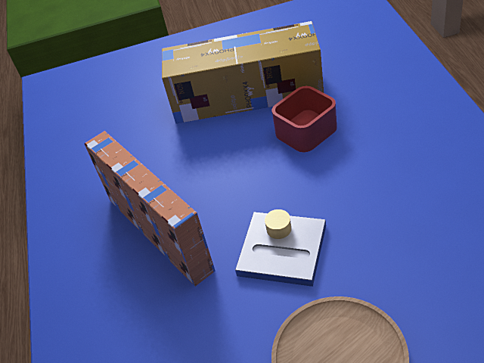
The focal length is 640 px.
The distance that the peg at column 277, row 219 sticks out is 1.8 cm.
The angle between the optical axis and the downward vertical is 44 deg.
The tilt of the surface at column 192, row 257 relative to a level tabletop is 90 deg.
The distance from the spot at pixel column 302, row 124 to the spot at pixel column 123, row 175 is 28.5 cm.
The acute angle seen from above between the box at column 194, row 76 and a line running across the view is 5 deg.
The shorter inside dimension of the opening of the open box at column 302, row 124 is 5.8 cm.
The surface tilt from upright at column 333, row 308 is 70 deg.
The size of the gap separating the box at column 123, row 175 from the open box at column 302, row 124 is 20.0 cm.
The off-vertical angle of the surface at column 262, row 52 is 90 deg.
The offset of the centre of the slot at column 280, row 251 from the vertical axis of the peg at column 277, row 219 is 3.3 cm.
